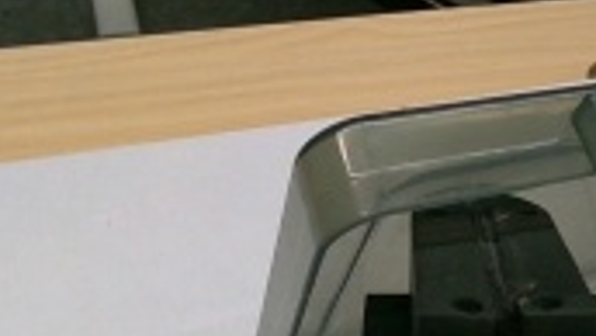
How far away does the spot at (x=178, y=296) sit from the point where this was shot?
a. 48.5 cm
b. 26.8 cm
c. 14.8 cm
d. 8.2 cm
b
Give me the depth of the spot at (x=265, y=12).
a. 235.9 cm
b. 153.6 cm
b
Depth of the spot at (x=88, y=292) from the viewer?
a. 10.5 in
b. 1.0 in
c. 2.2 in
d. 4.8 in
a
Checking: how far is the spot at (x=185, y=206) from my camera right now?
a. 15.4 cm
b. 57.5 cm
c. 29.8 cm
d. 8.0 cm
c
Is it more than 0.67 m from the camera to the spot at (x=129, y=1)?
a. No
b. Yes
b
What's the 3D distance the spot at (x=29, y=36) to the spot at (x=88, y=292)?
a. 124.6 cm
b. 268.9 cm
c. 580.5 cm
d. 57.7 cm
a
